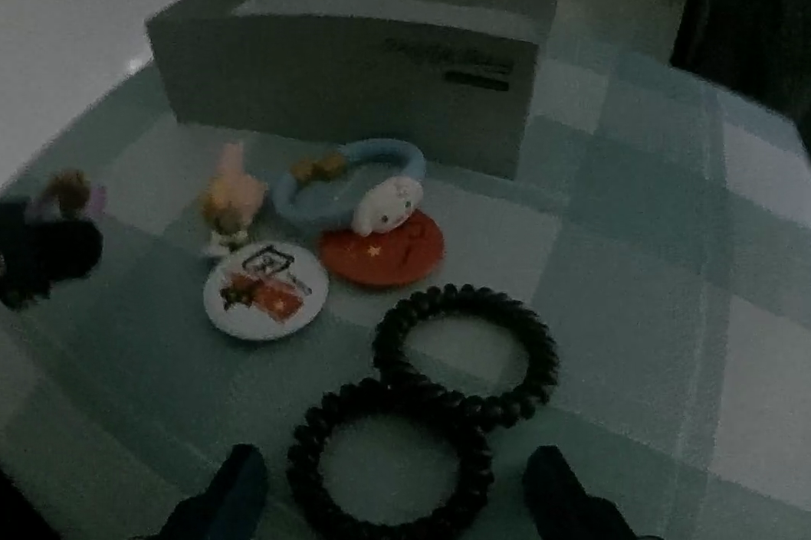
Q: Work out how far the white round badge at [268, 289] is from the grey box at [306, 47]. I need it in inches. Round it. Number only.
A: 4
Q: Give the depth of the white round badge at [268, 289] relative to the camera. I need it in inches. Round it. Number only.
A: 6
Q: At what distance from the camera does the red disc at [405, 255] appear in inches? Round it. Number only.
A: 6
